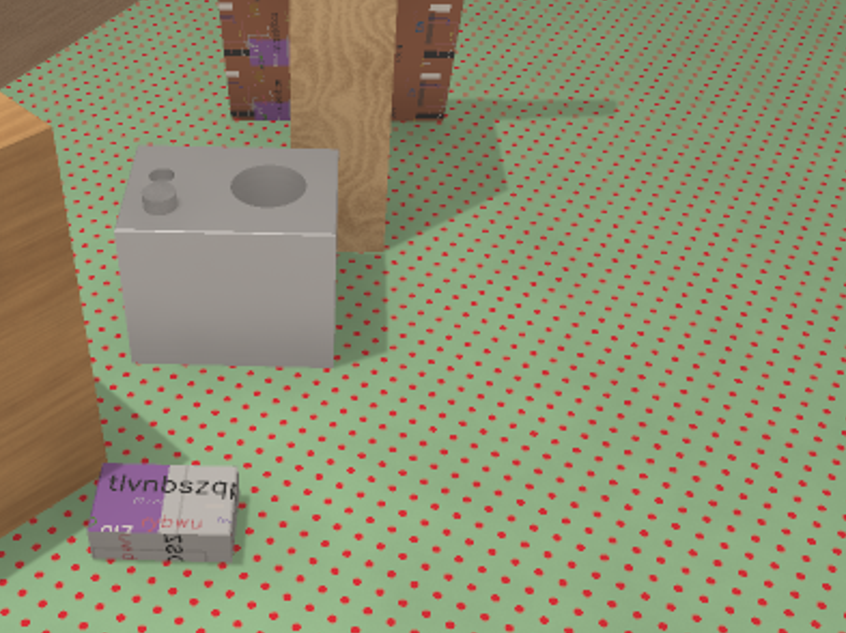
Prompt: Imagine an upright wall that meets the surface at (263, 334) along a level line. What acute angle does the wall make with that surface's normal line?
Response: approx. 90°

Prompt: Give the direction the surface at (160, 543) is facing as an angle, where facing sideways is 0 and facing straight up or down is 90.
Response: approx. 1°

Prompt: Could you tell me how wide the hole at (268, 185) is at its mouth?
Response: approx. 3.3 centimetres

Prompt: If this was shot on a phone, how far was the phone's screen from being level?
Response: approx. 50°

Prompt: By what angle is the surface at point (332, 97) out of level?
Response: approx. 90°

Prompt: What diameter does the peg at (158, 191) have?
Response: approx. 1.4 centimetres

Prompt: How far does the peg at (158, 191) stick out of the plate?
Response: approx. 0.7 centimetres

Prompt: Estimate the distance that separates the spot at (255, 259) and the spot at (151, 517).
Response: approx. 11.6 centimetres

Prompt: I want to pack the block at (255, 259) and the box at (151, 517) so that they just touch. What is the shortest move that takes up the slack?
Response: approx. 7.6 centimetres

